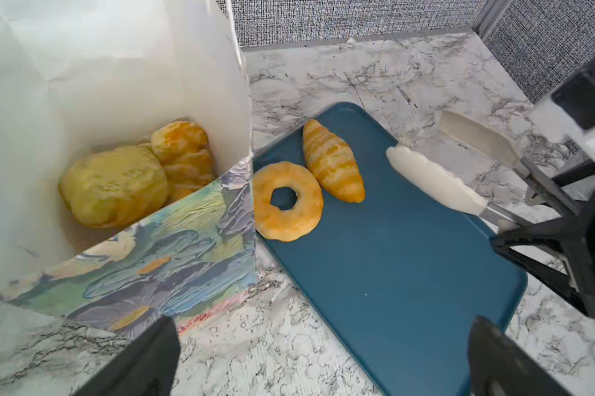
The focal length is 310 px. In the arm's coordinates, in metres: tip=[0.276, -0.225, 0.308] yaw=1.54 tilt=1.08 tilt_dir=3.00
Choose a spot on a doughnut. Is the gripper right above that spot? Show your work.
Doughnut: pixel (287, 200)
Going straight down, the gripper lands at: (260, 372)
Error right in the picture ~ 0.018 m
Error up in the picture ~ 0.186 m
Picture right, in the arm's axes = (cos(yaw), sin(yaw)) = (cos(1.54), sin(1.54)) = (0.031, 1.000)
Picture up, in the arm's axes = (-sin(yaw), cos(yaw)) = (-1.000, 0.031)
Move = error right * picture right + error up * picture up = 0.018 * (0.031, 1.000) + 0.186 * (-1.000, 0.031) = (-0.185, 0.024) m
Goal = tip + move = (0.276, -0.225) + (-0.185, 0.024) = (0.091, -0.201) m
Length of the move = sqrt((-0.185)**2 + 0.024**2) = 0.187 m
Lined up (within 0.02 m)? 0.187 >= 0.02, so no
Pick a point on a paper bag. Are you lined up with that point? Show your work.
Paper bag: pixel (149, 266)
Going straight down, the gripper lands at: (260, 372)
Error right in the picture ~ -0.077 m
Error up in the picture ~ 0.040 m
Picture right, in the arm's axes = (cos(yaw), sin(yaw)) = (cos(1.54), sin(1.54)) = (0.031, 1.000)
Picture up, in the arm's axes = (-sin(yaw), cos(yaw)) = (-1.000, 0.031)
Move = error right * picture right + error up * picture up = -0.077 * (0.031, 1.000) + 0.040 * (-1.000, 0.031) = (-0.042, -0.076) m
Goal = tip + move = (0.276, -0.225) + (-0.042, -0.076) = (0.234, -0.301) m
Length of the move = sqrt((-0.042)**2 + (-0.076)**2) = 0.087 m
Lined up (within 0.02 m)? 0.087 >= 0.02, so no
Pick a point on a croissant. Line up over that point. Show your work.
Croissant: pixel (332, 161)
Going straight down, the gripper lands at: (260, 372)
Error right in the picture ~ 0.073 m
Error up in the picture ~ 0.228 m
Picture right, in the arm's axes = (cos(yaw), sin(yaw)) = (cos(1.54), sin(1.54)) = (0.031, 1.000)
Picture up, in the arm's axes = (-sin(yaw), cos(yaw)) = (-1.000, 0.031)
Move = error right * picture right + error up * picture up = 0.073 * (0.031, 1.000) + 0.228 * (-1.000, 0.031) = (-0.226, 0.080) m
Goal = tip + move = (0.276, -0.225) + (-0.226, 0.080) = (0.050, -0.145) m
Length of the move = sqrt((-0.226)**2 + 0.080**2) = 0.240 m
Lined up before the move (within 0.02 m)? 0.240 >= 0.02, so no
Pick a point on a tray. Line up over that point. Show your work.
Tray: pixel (392, 256)
Going straight down, the gripper lands at: (260, 372)
Error right in the picture ~ 0.163 m
Error up in the picture ~ 0.123 m
Picture right, in the arm's axes = (cos(yaw), sin(yaw)) = (cos(1.54), sin(1.54)) = (0.031, 1.000)
Picture up, in the arm's axes = (-sin(yaw), cos(yaw)) = (-1.000, 0.031)
Move = error right * picture right + error up * picture up = 0.163 * (0.031, 1.000) + 0.123 * (-1.000, 0.031) = (-0.118, 0.167) m
Goal = tip + move = (0.276, -0.225) + (-0.118, 0.167) = (0.158, -0.058) m
Length of the move = sqrt((-0.118)**2 + 0.167**2) = 0.204 m
Lined up before the move (within 0.02 m)? 0.204 >= 0.02, so no
